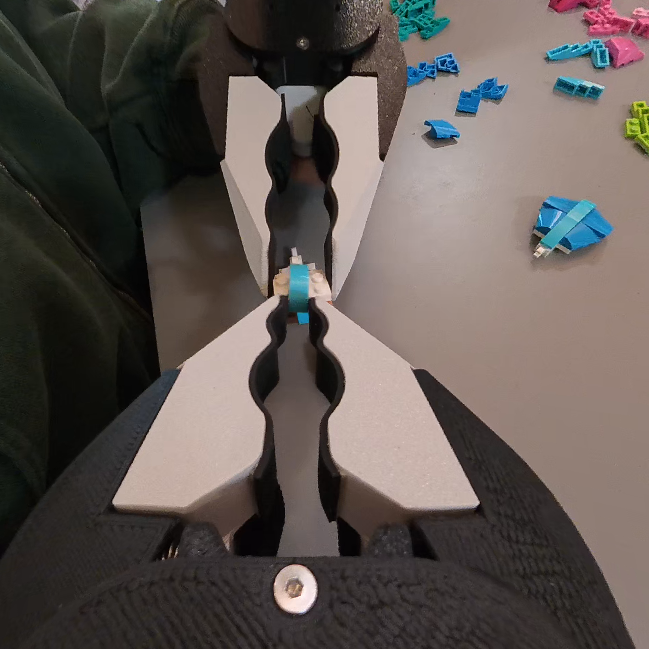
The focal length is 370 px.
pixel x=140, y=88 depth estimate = 0.22 m
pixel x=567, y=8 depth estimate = 0.36 m
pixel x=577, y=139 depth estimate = 0.29 m
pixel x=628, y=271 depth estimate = 0.24 m
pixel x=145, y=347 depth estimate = 0.25 m
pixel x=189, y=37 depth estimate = 0.22 m
